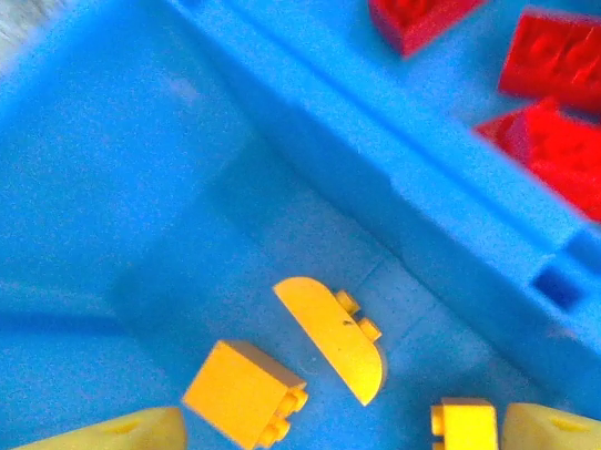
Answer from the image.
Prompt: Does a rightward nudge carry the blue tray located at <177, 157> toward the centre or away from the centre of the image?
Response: Toward the centre.

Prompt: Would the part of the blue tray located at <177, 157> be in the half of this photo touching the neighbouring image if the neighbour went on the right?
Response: No.

